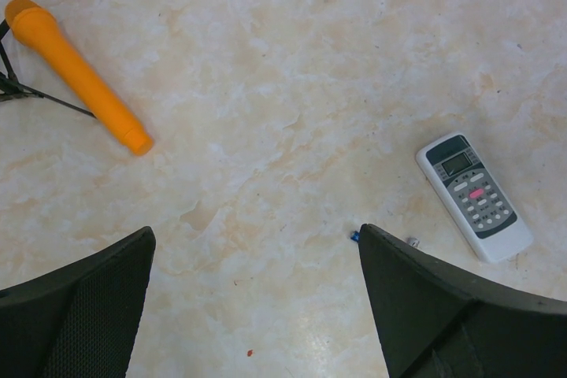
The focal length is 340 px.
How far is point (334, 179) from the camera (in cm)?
36.8
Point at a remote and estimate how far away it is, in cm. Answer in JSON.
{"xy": [476, 201], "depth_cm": 33.7}
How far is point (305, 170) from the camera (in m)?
0.372
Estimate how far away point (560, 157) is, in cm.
35.4
